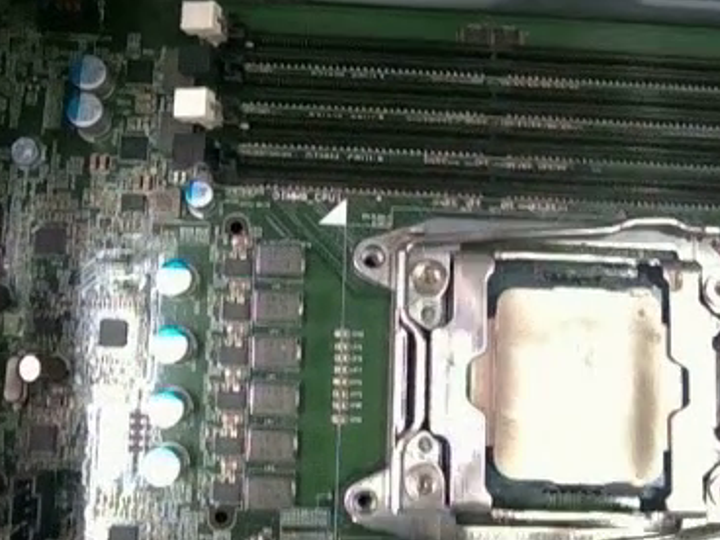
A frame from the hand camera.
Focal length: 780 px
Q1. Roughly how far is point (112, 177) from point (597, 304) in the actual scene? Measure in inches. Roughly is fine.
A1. Approximately 5 inches.

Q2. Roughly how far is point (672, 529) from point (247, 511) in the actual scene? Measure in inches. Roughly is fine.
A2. Approximately 4 inches.

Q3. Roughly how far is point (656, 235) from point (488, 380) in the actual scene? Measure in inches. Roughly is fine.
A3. Approximately 2 inches.

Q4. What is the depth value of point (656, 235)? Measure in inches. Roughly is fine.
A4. Approximately 7 inches.

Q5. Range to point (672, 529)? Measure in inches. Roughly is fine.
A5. Approximately 7 inches.

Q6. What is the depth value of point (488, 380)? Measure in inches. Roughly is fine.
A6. Approximately 7 inches.

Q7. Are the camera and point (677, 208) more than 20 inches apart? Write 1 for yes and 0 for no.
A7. 0

